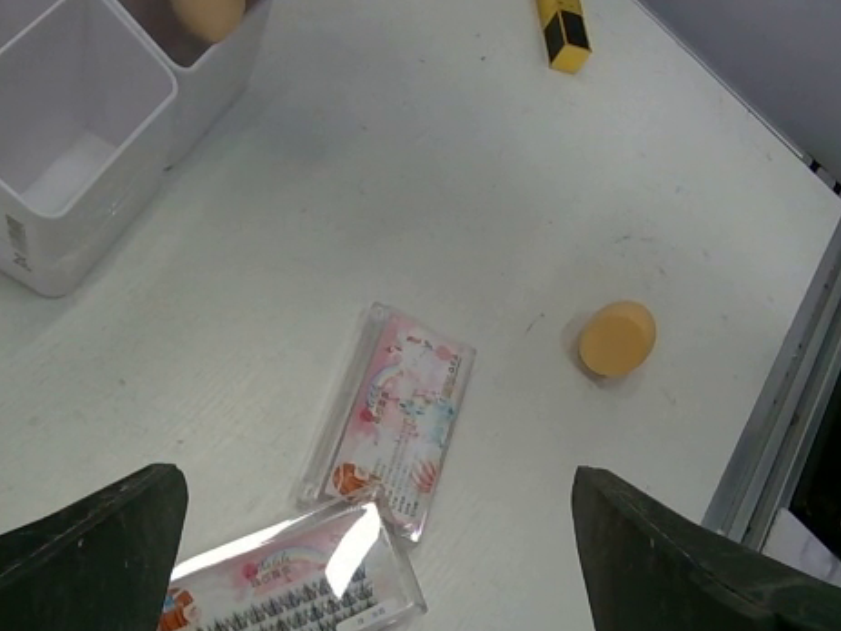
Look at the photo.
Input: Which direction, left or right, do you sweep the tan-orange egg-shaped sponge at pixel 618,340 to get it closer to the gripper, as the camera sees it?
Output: left
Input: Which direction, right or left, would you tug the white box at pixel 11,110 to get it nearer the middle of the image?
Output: right
